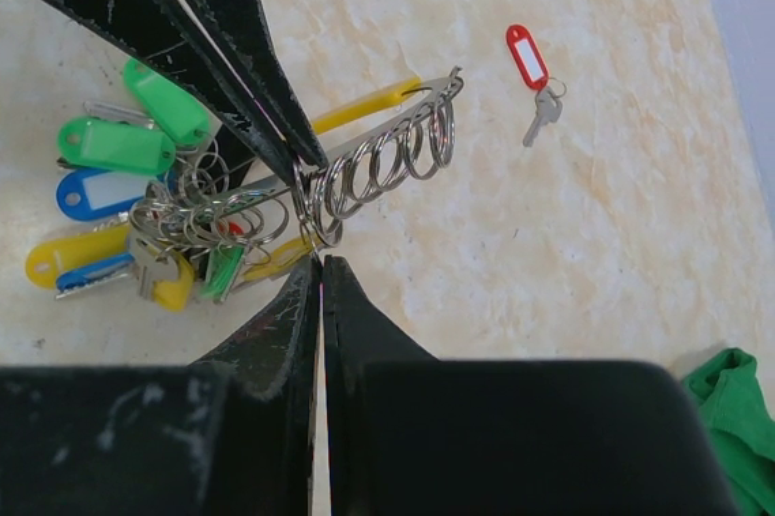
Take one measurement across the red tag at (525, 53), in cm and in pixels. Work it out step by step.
Actual size ≈ 5.0 cm
Edge pixels: (513, 25), (541, 89)
Size in pixels = √((541 − 513)² + (89 − 25)²) = 70 px
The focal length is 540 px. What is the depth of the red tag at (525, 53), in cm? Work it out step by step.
Distance from the camera = focal length × actual size / size in pixels = 540 × 5.0 / 70 = 38.6 cm
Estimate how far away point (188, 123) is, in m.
0.25
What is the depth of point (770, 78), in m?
0.50
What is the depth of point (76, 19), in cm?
9.0
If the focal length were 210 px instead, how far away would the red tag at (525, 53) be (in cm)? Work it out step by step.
Distance from the camera = focal length × actual size / size in pixels = 210 × 5.0 / 70 = 15.0 cm
